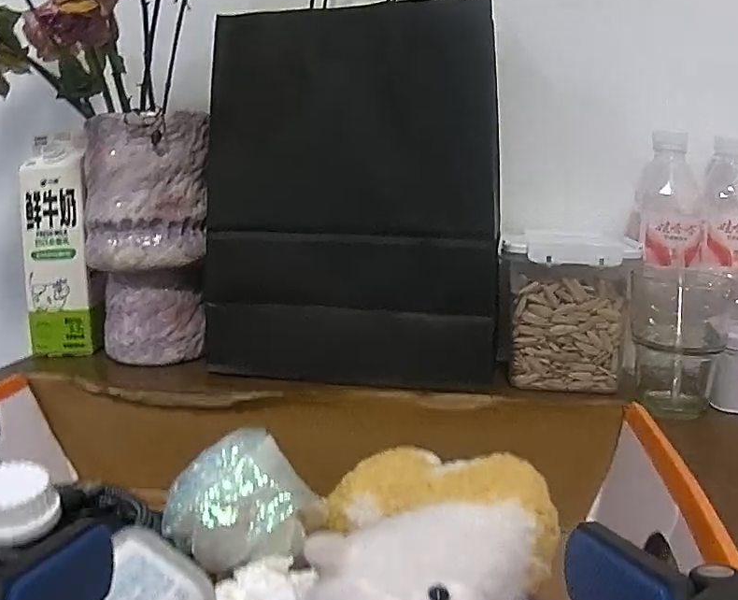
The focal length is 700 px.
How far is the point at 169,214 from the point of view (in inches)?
24.73

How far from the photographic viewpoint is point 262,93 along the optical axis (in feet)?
1.955

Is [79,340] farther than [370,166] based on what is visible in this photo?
Yes

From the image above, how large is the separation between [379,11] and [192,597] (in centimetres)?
50.5

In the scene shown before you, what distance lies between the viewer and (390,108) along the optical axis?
0.569 m

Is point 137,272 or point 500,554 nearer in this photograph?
point 500,554

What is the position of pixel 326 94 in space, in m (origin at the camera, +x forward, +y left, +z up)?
(0.583, 0.036, 0.178)

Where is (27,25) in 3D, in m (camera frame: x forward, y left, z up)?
(0.632, 0.355, 0.298)

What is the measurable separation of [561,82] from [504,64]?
5.8 centimetres

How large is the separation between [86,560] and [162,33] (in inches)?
25.88

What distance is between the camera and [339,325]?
1.977ft

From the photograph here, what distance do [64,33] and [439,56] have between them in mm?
319

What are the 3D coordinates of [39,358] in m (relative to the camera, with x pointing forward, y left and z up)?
(0.689, 0.355, -0.058)

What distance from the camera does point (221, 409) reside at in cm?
35.6

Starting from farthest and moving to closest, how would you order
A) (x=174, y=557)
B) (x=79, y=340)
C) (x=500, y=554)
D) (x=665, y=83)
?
1. (x=79, y=340)
2. (x=665, y=83)
3. (x=500, y=554)
4. (x=174, y=557)

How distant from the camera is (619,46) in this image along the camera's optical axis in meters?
0.617

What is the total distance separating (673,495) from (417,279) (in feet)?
1.186

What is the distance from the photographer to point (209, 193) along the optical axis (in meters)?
0.617

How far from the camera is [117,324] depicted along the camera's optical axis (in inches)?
26.10

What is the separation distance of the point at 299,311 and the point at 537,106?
0.994ft

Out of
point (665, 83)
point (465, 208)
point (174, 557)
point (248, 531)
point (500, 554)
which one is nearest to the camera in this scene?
point (174, 557)

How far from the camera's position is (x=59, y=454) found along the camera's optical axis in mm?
367

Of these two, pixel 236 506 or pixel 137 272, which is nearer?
pixel 236 506
